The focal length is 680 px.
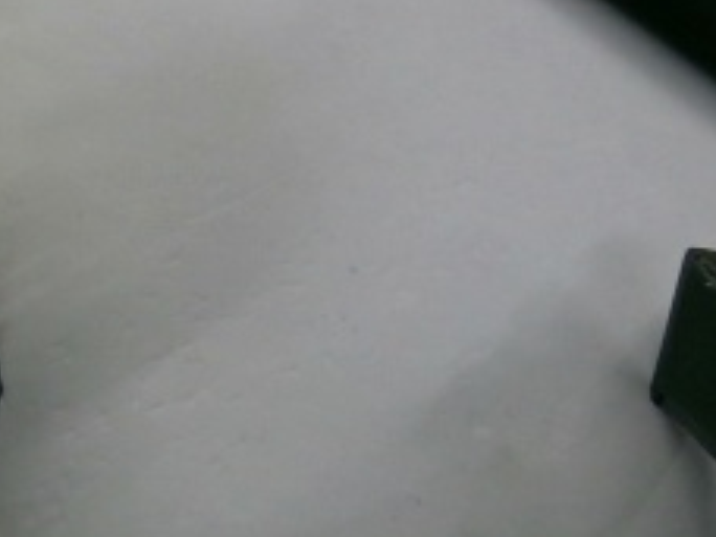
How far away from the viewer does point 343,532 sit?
8.8cm

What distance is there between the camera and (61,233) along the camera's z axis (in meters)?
0.10

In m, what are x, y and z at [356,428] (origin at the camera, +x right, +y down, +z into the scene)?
(0.000, 0.022, 0.094)

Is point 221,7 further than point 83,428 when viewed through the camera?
Yes

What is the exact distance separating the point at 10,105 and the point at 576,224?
95mm

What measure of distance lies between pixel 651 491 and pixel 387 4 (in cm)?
9.2

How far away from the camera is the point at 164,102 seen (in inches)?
4.47

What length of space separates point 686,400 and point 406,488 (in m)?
0.04

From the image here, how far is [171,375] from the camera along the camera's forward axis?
9.4 cm

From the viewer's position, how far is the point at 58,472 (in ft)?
0.28

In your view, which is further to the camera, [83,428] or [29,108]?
[29,108]

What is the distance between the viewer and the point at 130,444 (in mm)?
89

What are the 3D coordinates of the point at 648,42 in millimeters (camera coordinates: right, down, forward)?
(53, -41, 133)

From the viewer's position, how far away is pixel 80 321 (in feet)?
0.31

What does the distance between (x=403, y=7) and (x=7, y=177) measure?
77mm

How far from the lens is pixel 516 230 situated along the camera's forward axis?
111 mm

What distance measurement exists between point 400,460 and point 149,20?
0.09 metres

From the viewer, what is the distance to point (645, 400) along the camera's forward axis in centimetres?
10.1

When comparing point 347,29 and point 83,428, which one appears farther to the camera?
point 347,29

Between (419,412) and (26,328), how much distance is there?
0.189 feet

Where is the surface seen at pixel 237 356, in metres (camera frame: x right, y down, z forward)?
(-0.017, 0.013, 0.096)
